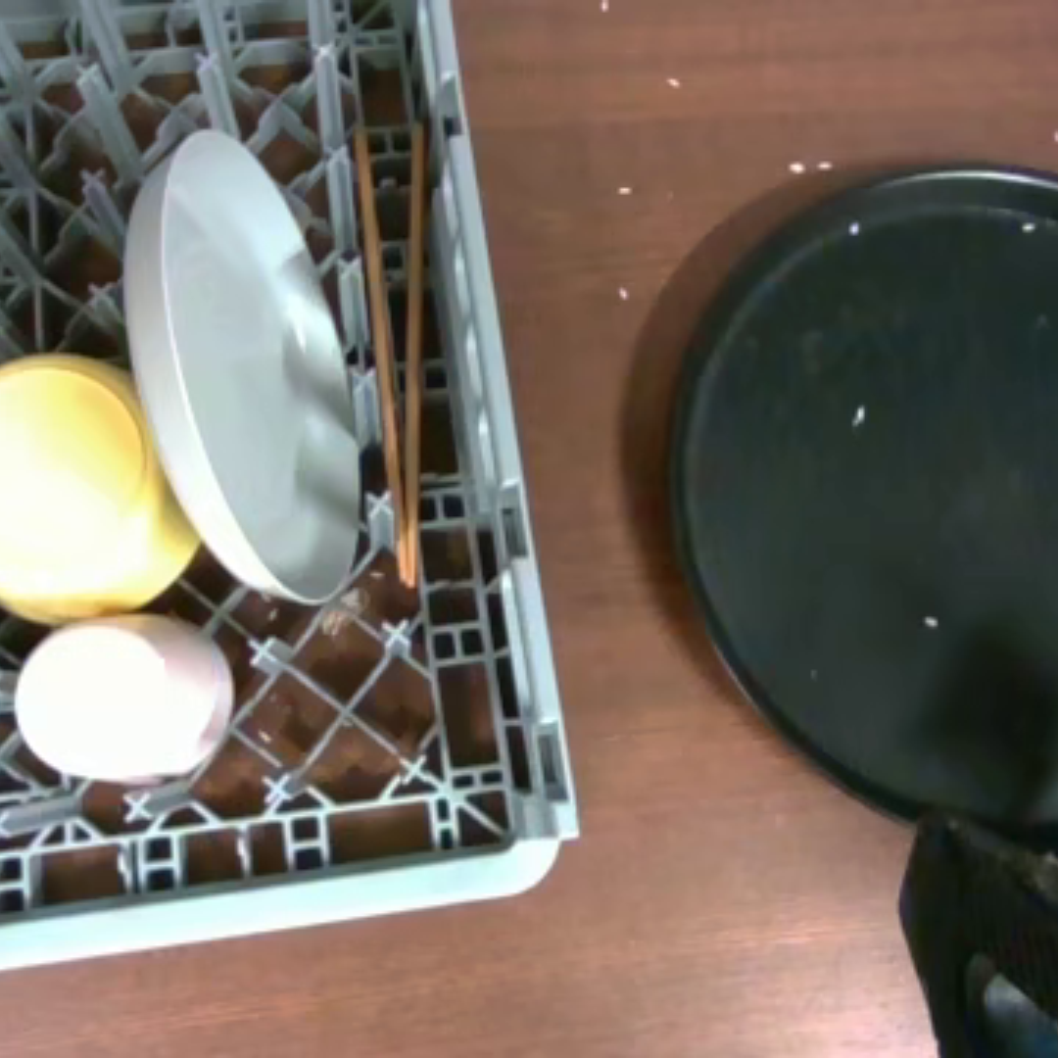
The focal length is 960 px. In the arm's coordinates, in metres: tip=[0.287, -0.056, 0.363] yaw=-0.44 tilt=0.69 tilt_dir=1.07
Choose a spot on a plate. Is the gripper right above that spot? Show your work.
Plate: at (245, 365)
Going straight down, the gripper lands at: (407, 777)
Gap right in the picture ≈ -0.071 m
Gap up in the picture ≈ 0.165 m
Picture right, in the arm's axes = (cos(yaw), sin(yaw)) = (cos(-0.44), sin(-0.44)) = (0.905, -0.426)
Picture up, in the arm's axes = (-sin(yaw), cos(yaw)) = (0.426, 0.905)
Move = gap right × picture right + gap up × picture up = -0.071 × (0.905, -0.426) + 0.165 × (0.426, 0.905) = (0.006, 0.180) m
Goal = tip + move = (0.287, -0.056) + (0.006, 0.180) = (0.293, 0.124) m
Length of the move = √(0.006² + 0.180²) = 0.180 m
Lined up (within 0.02 m)? 0.180 ≥ 0.02, so no
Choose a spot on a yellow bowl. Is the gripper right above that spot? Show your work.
Yellow bowl: at (51, 486)
Going straight down, the gripper lands at: (407, 777)
Gap right in the picture ≈ -0.145 m
Gap up in the picture ≈ 0.112 m
Picture right, in the arm's axes = (cos(yaw), sin(yaw)) = (cos(-0.44), sin(-0.44)) = (0.905, -0.426)
Picture up, in the arm's axes = (-sin(yaw), cos(yaw)) = (0.426, 0.905)
Move = gap right × picture right + gap up × picture up = -0.145 × (0.905, -0.426) + 0.112 × (0.426, 0.905) = (-0.084, 0.163) m
Goal = tip + move = (0.287, -0.056) + (-0.084, 0.163) = (0.203, 0.107) m
Length of the move = √((-0.084)² + 0.163²) = 0.183 m
Lined up (within 0.02 m)? 0.183 ≥ 0.02, so no
